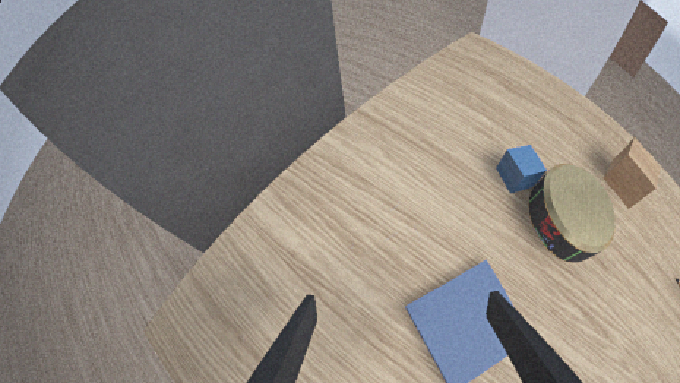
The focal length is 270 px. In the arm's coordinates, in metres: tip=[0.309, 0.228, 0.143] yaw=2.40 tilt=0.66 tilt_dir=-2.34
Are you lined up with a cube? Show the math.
Cube: at (632, 174)
Spot straight below the gripper: (394, 317)
Offset right in the image ≈ 0.262 m
Offset up in the image ≈ 0.114 m
Image right, in the arm's axes = (cos(yaw), sin(yaw)) = (cos(2.40), sin(2.40)) = (-0.737, 0.675)
Image up, in the arm's axes = (-sin(yaw), cos(yaw)) = (-0.675, -0.737)
Move = offset right * image right + offset up * image up = 0.262 * (-0.737, 0.675) + 0.114 * (-0.675, -0.737) = (-0.270, 0.093) m
Target = tip + move = (0.309, 0.228) + (-0.270, 0.093) = (0.039, 0.321) m
Distance to move = sqrt((-0.270)^2 + 0.093^2) = 0.286 m
Lined up (within 0.02 m)? 0.286 >= 0.02, so no
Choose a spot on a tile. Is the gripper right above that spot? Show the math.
Tile: at (459, 325)
Spot straight below the gripper: (394, 317)
Offset right in the image ≈ 0.045 m
Offset up in the image ≈ -0.008 m
Image right, in the arm's axes = (cos(yaw), sin(yaw)) = (cos(2.40), sin(2.40)) = (-0.737, 0.675)
Image up, in the arm's axes = (-sin(yaw), cos(yaw)) = (-0.675, -0.737)
Move = offset right * image right + offset up * image up = 0.045 * (-0.737, 0.675) + (-0.008) * (-0.675, -0.737) = (-0.028, 0.036) m
Target = tip + move = (0.309, 0.228) + (-0.028, 0.036) = (0.281, 0.264) m
Distance to move = sqrt((-0.028)^2 + 0.036^2) = 0.046 m
Lined up (within 0.02 m)? 0.046 >= 0.02, so no
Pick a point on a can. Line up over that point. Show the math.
Can: at (572, 214)
Spot straight below the gripper: (394, 317)
Offset right in the image ≈ 0.143 m
Offset up in the image ≈ 0.065 m
Image right, in the arm's axes = (cos(yaw), sin(yaw)) = (cos(2.40), sin(2.40)) = (-0.737, 0.675)
Image up, in the arm's axes = (-sin(yaw), cos(yaw)) = (-0.675, -0.737)
Move = offset right * image right + offset up * image up = 0.143 * (-0.737, 0.675) + 0.065 * (-0.675, -0.737) = (-0.149, 0.049) m
Target = tip + move = (0.309, 0.228) + (-0.149, 0.049) = (0.160, 0.277) m
Distance to move = sqrt((-0.149)^2 + 0.049^2) = 0.157 m
Lined up already (within 0.02 m)? 0.157 >= 0.02, so no
